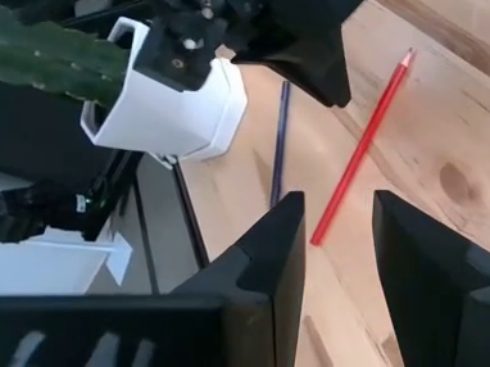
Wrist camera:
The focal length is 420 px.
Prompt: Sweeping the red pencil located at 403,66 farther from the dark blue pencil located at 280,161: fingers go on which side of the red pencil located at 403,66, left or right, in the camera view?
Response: Left

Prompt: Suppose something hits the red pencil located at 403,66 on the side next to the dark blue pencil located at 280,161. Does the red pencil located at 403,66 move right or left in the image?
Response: Right

